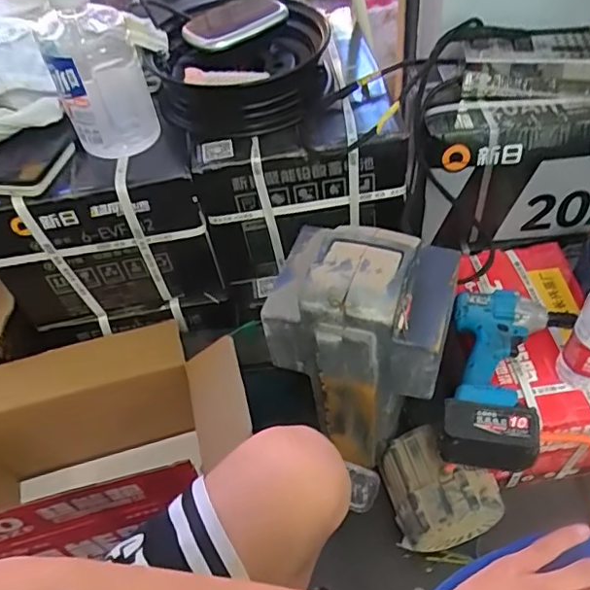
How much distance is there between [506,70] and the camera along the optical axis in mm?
796

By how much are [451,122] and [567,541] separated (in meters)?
0.603

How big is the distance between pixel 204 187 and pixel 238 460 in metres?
0.408

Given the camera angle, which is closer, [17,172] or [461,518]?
[461,518]

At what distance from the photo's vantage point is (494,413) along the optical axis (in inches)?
24.11

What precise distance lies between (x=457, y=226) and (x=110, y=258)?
512 millimetres

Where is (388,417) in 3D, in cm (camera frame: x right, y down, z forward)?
(12.4, 16.3, 72.1)

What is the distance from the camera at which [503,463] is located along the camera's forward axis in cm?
61.6

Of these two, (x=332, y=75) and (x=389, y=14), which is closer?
(x=332, y=75)

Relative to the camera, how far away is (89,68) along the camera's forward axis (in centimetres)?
66.7

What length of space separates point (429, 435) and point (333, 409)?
0.135 meters

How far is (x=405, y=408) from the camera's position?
0.834m

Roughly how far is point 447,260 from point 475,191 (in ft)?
0.705

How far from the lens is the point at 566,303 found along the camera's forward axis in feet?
2.618

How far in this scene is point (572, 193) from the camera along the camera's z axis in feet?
2.723

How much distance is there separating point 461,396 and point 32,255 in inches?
22.10

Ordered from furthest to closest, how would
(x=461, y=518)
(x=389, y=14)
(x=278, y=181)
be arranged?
(x=389, y=14)
(x=278, y=181)
(x=461, y=518)

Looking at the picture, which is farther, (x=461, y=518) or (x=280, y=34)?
(x=280, y=34)

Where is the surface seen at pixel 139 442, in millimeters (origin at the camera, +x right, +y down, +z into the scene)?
(-245, 237, 896)

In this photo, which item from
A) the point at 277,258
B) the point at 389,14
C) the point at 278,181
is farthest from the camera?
the point at 389,14

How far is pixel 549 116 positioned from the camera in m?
0.777

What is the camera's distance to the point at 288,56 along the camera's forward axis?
82.4 centimetres

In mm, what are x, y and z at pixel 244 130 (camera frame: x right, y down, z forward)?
(-63, -210, 753)
